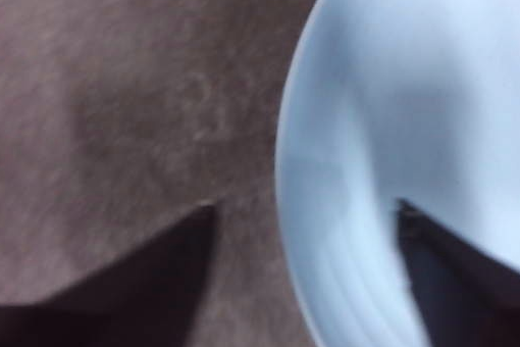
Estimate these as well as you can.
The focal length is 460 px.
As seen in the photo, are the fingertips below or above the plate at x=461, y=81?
below
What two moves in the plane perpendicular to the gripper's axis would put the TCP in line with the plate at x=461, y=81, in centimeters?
5.2 right, 3.0 up
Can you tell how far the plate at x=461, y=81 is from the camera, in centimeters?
15.5
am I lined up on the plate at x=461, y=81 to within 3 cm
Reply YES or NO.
NO
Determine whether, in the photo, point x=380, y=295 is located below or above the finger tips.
below
